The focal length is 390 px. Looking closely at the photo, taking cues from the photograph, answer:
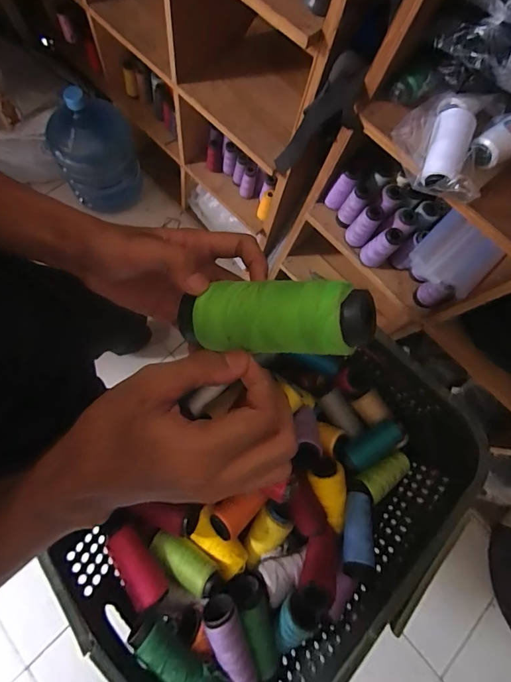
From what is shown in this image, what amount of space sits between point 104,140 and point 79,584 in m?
1.180

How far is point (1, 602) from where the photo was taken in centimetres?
126.9

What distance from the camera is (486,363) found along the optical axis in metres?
0.790

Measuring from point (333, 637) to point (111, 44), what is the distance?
1.336 m

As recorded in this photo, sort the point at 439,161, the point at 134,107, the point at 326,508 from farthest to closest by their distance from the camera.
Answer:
the point at 134,107 > the point at 326,508 > the point at 439,161

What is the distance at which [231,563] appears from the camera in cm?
64.0

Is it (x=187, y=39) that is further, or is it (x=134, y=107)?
(x=134, y=107)

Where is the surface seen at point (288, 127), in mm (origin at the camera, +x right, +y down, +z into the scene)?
(75, -523, 848)

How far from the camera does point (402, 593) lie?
0.603 m

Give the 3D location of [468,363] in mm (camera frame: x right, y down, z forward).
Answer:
(409, 20, 805)

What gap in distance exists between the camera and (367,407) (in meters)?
0.743

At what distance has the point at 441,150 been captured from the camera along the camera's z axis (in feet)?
1.568

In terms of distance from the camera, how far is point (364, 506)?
67.1cm

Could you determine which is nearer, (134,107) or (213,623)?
(213,623)

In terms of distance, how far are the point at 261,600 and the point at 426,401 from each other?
0.378 m

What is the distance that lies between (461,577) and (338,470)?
92.4cm

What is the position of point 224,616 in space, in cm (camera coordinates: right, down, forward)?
(-4.5, 33.3, 58.2)

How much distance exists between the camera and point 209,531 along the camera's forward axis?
0.654 meters

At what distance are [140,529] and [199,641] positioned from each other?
0.157 meters

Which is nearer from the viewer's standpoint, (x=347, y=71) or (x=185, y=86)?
(x=347, y=71)

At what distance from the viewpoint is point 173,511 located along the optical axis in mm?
660

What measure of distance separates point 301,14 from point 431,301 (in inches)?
21.39

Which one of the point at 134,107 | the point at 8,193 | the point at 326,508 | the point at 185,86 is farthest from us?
the point at 134,107
